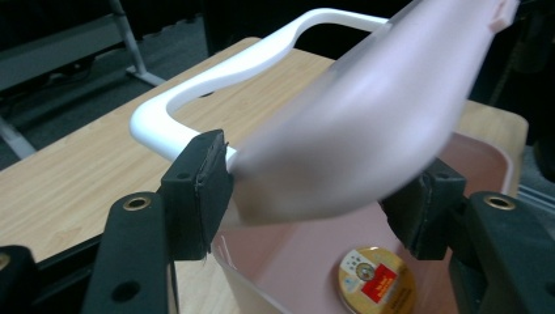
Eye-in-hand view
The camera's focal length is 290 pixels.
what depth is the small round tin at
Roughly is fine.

About 26 centimeters.

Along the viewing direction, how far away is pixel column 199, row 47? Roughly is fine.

Close to 209 centimeters.

